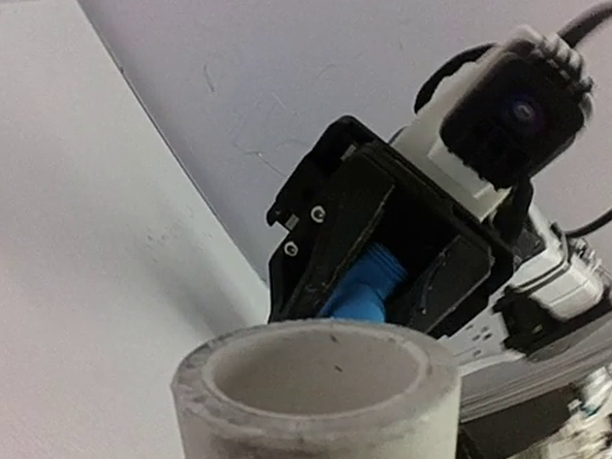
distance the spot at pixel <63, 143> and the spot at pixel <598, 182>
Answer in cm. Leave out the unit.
74.0
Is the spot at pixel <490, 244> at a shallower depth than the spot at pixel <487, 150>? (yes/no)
No
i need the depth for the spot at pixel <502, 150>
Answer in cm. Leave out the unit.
15.1
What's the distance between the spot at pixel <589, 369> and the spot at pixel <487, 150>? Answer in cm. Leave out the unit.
77.6
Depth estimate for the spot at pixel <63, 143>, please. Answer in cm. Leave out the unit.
54.2
